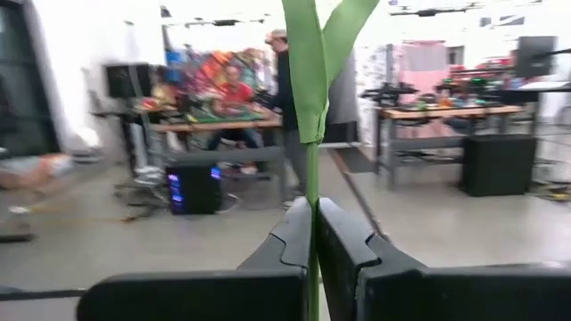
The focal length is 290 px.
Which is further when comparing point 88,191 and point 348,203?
point 88,191

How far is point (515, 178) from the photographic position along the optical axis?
2.75 m

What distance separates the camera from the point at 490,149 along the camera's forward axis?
269.7 cm

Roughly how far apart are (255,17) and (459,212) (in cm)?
377.7

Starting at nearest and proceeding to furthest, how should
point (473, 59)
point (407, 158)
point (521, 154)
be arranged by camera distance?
point (521, 154)
point (407, 158)
point (473, 59)

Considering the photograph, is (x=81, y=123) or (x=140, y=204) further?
(x=81, y=123)

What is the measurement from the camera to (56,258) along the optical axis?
214.5cm

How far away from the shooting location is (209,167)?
2.66 meters

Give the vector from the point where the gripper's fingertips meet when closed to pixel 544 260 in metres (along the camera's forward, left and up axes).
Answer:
(1.716, -1.591, -0.618)

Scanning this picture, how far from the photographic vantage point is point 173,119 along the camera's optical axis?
9.965 feet

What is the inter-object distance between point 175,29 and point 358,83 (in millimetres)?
3043

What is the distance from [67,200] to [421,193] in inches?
156.36

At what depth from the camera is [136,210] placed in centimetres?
293.4

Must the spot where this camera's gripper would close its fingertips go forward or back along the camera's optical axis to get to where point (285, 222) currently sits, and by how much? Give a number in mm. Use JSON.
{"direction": "back", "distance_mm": 28}

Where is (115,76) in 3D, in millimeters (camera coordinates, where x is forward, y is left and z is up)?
(2897, 1784, 852)

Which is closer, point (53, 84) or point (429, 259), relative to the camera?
point (429, 259)

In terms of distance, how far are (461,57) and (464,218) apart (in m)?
2.77

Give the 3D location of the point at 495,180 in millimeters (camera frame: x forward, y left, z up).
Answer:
(2773, -1960, -192)

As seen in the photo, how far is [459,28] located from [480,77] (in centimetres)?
134.2

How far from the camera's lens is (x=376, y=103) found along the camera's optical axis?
3546 mm

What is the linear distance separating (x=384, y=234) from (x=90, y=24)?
4636mm

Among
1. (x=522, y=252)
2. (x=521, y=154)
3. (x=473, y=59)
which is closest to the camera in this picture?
(x=522, y=252)

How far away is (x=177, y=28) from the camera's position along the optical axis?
444.6cm

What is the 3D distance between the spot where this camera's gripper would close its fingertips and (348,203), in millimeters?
2869

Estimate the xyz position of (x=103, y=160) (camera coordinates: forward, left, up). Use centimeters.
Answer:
(478.5, 315.3, -0.3)

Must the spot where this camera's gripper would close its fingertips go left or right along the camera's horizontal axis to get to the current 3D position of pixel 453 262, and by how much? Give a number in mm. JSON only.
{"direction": "right", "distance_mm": 1040}

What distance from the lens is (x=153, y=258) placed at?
208.7 centimetres
